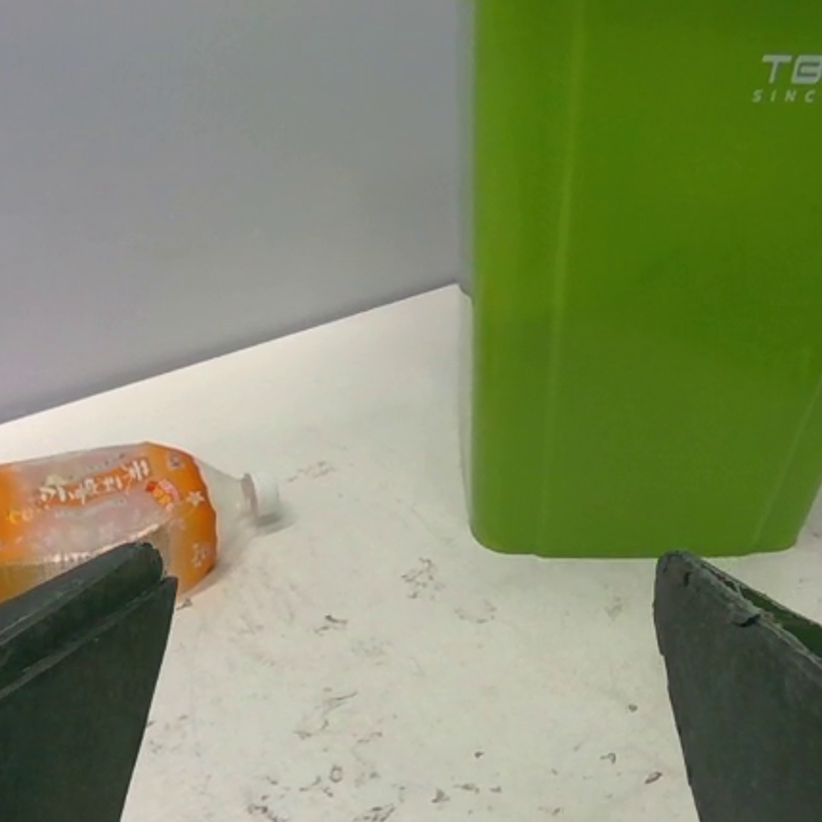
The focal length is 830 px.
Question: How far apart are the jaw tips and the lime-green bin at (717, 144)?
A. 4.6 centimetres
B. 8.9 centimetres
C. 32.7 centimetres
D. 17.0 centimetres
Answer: C

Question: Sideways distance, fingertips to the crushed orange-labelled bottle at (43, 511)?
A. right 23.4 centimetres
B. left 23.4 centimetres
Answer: B

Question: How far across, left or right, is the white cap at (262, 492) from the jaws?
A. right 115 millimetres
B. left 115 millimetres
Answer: B

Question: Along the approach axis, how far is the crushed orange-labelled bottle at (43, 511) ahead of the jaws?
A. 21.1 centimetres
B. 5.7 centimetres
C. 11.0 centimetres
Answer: A

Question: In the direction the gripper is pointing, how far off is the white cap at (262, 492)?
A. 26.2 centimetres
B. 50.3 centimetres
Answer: A

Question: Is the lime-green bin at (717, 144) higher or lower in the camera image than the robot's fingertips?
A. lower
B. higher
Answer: B

